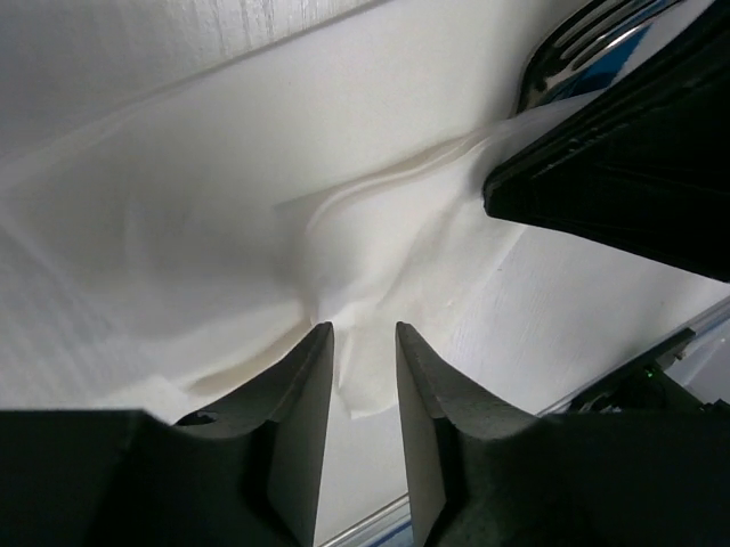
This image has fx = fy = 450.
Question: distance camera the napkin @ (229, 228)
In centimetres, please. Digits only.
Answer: 12.9

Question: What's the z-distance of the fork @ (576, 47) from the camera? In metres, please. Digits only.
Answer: 0.153

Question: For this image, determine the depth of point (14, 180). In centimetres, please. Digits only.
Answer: 9.5

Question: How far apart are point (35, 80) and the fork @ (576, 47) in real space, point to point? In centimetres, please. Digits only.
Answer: 15.8

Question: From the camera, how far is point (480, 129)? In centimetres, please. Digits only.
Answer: 15.5

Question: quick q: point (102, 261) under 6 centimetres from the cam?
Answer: No.

